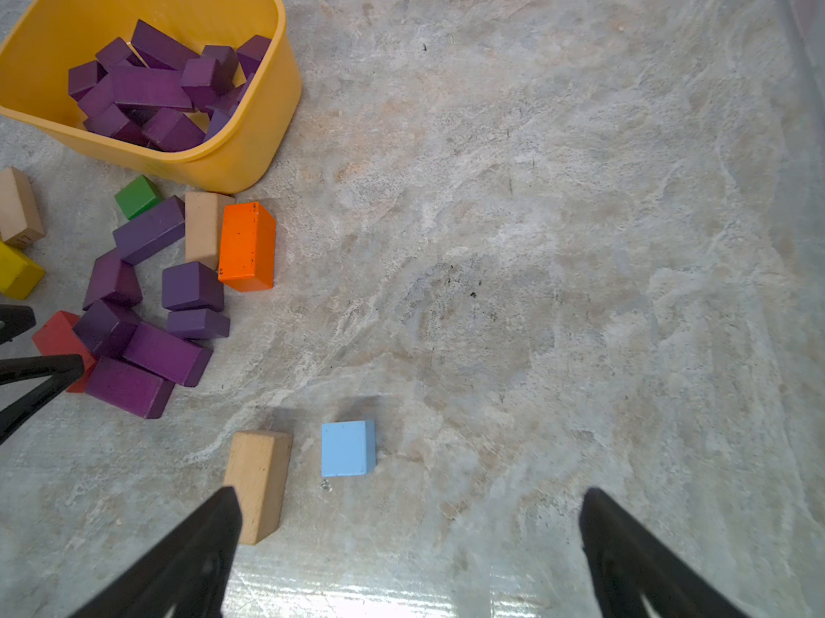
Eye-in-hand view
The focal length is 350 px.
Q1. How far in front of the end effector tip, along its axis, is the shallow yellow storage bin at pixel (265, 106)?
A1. 27.0 cm

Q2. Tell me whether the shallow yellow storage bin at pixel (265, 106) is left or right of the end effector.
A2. left

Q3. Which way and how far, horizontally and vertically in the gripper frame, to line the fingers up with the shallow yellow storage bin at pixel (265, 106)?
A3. left 13.1 cm and up 9.9 cm

